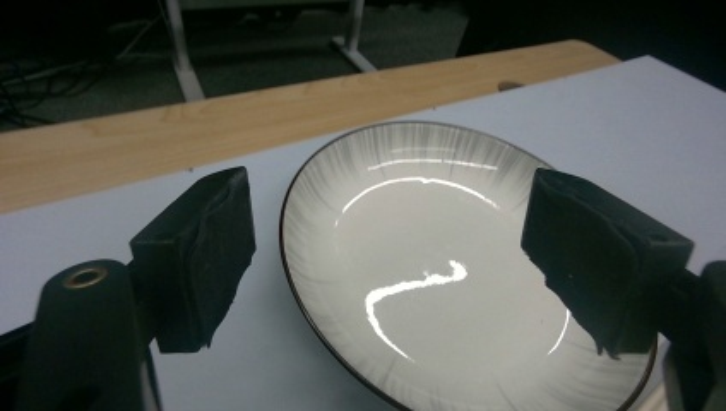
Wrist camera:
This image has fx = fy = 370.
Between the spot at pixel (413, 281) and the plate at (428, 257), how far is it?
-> 2.0 cm
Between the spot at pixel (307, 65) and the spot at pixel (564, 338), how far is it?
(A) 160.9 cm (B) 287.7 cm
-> A
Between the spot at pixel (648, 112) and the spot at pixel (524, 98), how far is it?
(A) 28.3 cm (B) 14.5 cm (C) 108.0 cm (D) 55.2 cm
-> B
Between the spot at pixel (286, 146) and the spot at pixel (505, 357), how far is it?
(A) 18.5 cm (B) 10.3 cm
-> A
